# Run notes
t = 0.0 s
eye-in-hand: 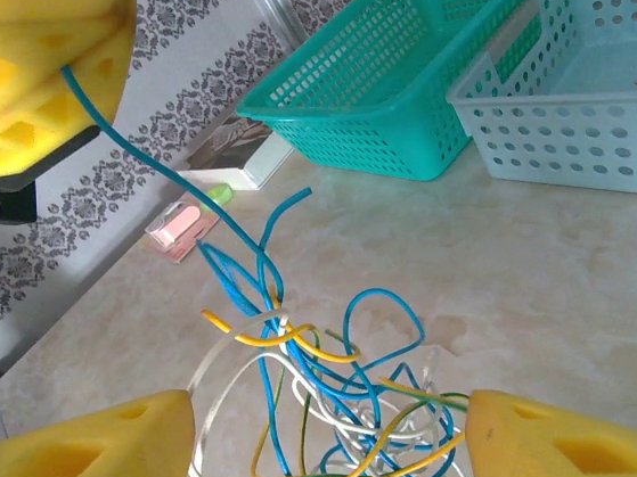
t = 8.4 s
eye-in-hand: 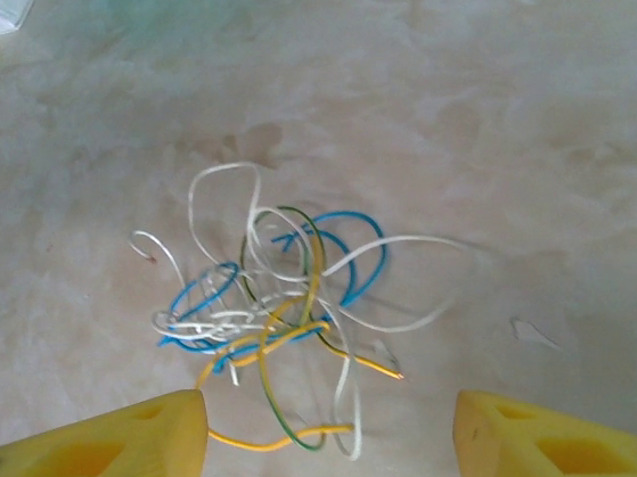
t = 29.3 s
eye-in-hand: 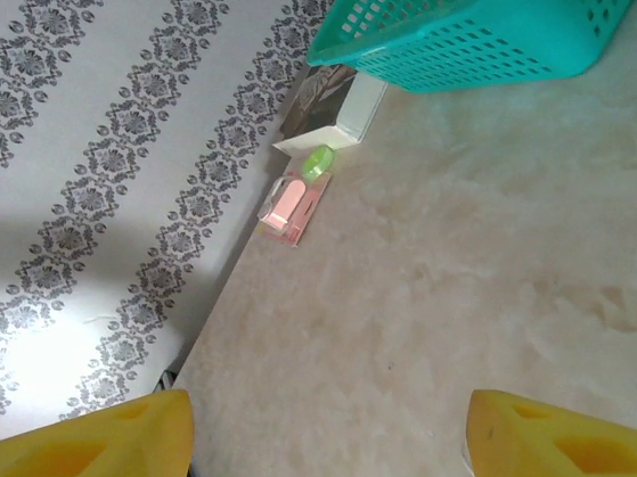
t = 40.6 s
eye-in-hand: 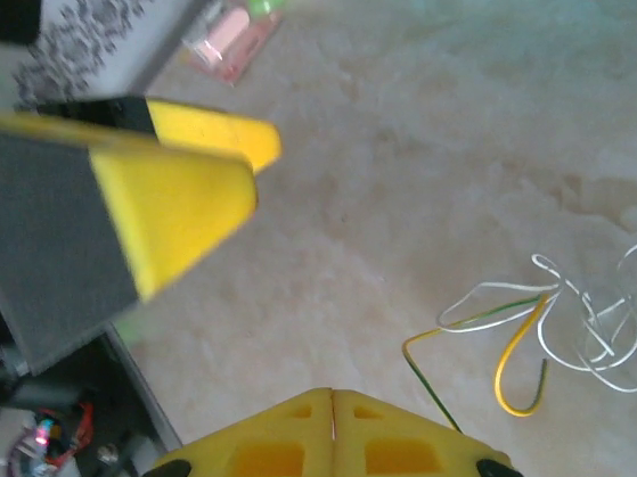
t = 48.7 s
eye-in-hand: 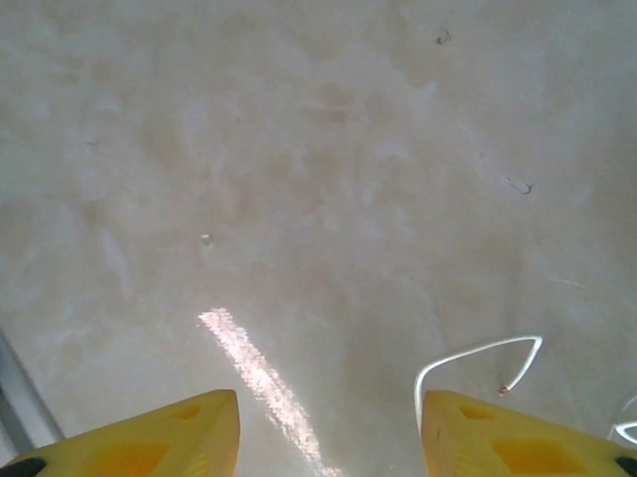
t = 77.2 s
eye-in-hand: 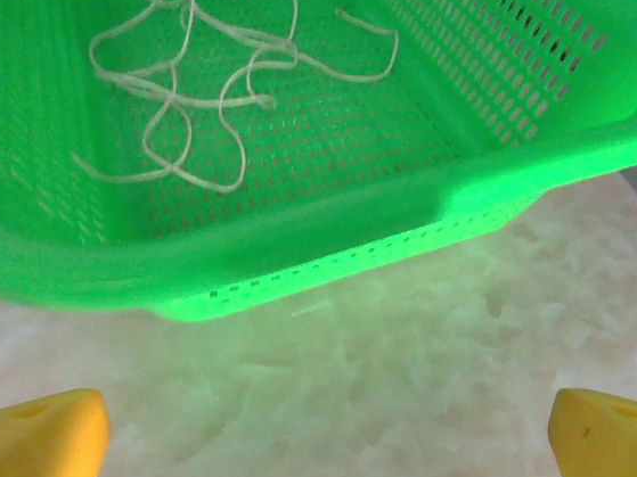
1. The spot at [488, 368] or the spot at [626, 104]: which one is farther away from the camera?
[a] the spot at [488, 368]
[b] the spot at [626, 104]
a
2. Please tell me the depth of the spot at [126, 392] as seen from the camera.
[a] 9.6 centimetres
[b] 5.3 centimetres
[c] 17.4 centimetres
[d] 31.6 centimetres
c
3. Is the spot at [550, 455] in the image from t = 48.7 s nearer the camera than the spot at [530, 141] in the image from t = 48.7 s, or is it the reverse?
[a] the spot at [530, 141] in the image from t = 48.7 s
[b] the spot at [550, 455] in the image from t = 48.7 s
b
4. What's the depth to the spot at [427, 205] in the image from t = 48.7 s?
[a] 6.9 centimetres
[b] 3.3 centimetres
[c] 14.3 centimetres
c
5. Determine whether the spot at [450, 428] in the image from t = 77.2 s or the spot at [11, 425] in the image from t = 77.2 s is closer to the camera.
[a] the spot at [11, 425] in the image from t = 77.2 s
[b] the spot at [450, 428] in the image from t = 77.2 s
a
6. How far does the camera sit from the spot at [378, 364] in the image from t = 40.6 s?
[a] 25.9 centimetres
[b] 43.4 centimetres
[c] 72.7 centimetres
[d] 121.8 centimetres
a
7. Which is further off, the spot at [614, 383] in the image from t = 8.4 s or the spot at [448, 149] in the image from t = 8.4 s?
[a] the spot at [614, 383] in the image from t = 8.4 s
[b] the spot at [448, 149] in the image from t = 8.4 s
b
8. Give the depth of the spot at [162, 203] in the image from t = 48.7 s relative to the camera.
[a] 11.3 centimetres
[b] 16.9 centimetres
b
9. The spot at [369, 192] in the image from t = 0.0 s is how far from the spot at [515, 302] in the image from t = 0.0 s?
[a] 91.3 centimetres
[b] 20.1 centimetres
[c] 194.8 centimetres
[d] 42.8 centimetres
b
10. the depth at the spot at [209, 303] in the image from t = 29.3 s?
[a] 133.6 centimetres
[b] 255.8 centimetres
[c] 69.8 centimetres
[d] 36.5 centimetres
c
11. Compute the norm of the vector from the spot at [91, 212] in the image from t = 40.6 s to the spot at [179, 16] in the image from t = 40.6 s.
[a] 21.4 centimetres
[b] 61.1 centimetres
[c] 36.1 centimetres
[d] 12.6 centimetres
b
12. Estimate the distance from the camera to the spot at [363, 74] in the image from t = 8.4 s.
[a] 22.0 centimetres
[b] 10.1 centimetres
a
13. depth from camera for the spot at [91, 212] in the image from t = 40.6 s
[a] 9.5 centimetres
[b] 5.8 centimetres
a
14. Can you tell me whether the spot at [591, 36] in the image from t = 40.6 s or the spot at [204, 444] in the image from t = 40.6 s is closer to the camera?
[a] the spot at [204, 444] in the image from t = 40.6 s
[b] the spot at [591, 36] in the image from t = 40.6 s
a
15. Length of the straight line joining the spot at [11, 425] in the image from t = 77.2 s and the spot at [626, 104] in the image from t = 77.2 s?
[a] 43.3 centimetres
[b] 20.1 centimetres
b
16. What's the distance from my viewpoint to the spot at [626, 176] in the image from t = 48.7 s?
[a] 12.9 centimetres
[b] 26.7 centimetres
a
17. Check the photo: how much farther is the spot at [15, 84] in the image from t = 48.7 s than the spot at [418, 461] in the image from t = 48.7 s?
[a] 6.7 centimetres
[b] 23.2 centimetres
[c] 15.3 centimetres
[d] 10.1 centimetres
a
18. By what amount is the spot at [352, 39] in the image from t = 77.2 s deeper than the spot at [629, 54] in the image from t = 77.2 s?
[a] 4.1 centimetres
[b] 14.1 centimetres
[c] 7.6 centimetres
b
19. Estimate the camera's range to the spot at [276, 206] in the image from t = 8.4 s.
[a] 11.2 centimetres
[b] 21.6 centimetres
b
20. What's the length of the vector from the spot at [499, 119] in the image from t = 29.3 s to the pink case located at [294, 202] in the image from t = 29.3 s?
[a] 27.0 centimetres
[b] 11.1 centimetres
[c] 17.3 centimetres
a
